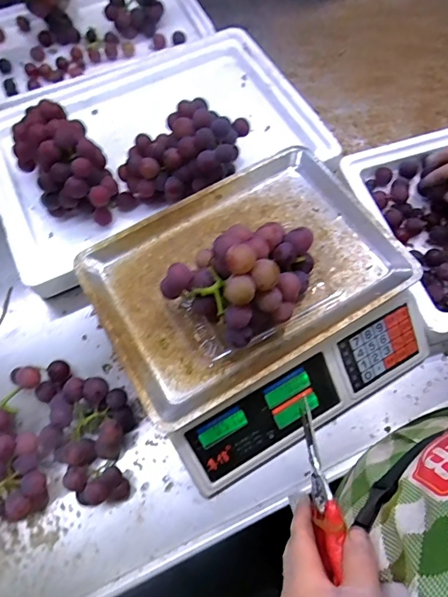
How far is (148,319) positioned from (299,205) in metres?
0.231

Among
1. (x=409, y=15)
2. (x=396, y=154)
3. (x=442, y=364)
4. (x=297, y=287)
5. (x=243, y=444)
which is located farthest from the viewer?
(x=409, y=15)

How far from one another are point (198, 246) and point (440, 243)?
338 mm

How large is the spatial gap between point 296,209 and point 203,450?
12.00 inches

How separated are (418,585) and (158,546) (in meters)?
0.314

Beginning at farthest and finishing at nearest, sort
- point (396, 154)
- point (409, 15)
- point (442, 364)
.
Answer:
point (409, 15), point (396, 154), point (442, 364)

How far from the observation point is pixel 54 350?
0.578 metres

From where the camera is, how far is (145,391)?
1.429 ft

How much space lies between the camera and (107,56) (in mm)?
773

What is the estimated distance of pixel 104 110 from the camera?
72.0 cm

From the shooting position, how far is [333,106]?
0.706m

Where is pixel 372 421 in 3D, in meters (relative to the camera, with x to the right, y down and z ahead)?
(0.181, 0.150, 0.517)

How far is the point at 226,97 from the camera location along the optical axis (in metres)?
0.737

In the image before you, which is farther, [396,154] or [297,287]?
[396,154]

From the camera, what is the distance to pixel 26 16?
0.801 meters

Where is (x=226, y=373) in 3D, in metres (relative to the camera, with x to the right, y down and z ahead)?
(0.002, 0.079, 0.451)

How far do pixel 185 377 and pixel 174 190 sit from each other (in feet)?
0.881

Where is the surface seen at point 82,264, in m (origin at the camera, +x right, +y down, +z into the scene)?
(-0.167, -0.040, 0.501)

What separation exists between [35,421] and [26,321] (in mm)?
141

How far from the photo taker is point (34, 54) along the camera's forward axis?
76.7 cm

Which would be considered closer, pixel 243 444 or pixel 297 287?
pixel 297 287

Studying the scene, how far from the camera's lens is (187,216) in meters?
0.528

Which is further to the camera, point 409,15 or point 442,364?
point 409,15
